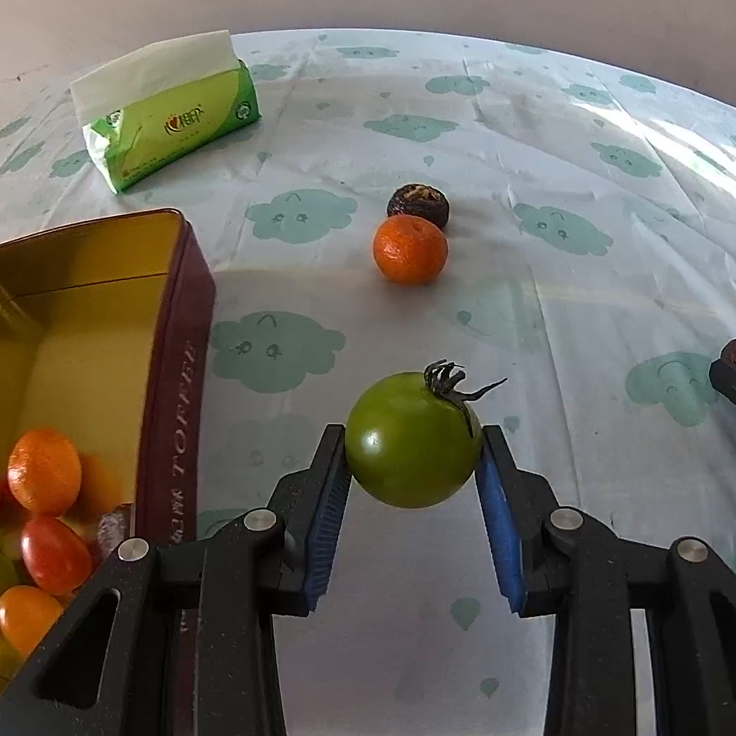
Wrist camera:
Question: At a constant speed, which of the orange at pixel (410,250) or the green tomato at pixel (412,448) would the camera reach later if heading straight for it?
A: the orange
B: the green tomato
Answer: A

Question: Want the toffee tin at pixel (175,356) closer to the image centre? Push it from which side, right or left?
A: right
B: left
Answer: B

